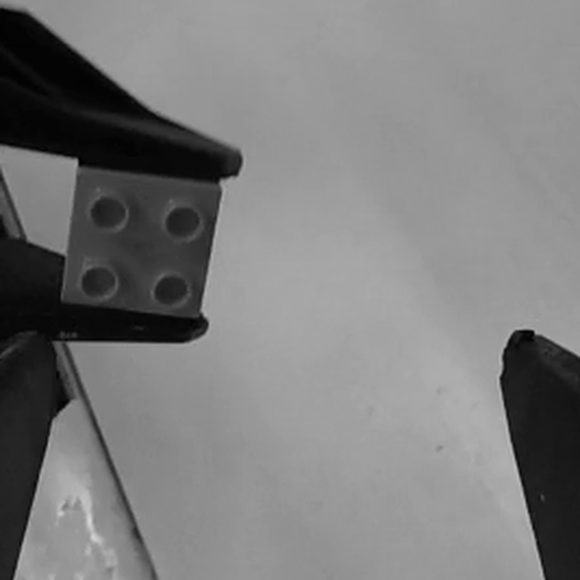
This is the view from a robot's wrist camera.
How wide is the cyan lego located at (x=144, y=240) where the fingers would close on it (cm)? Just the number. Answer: 3.2
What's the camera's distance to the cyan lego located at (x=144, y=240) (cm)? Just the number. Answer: 19.2
